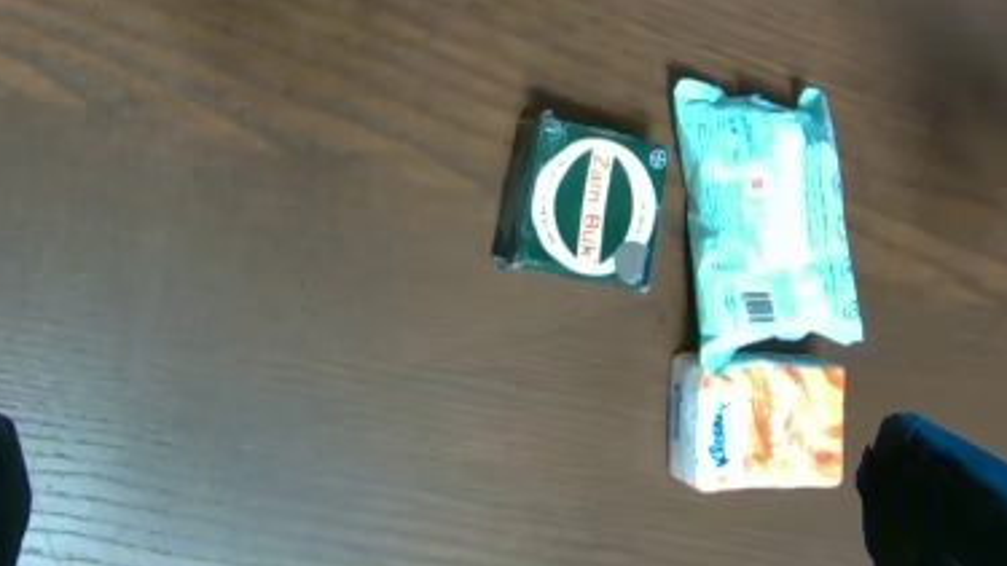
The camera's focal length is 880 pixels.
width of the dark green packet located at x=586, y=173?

0.065 m

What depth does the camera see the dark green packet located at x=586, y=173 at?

0.358 m

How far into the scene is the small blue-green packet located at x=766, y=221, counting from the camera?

0.374 m

